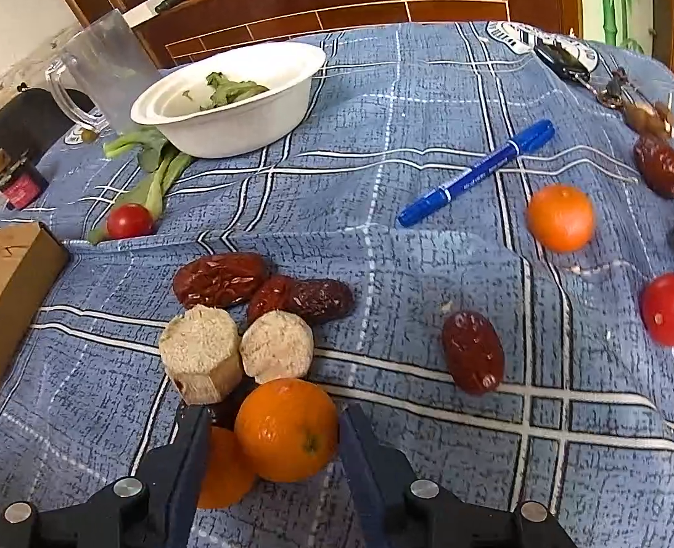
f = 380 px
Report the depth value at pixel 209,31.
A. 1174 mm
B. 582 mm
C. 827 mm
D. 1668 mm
C
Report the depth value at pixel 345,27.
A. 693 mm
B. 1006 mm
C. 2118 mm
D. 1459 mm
A
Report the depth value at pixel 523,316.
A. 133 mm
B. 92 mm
A
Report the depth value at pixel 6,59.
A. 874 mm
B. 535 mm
A
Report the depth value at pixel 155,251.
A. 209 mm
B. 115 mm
A
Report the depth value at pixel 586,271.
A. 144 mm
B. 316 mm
A
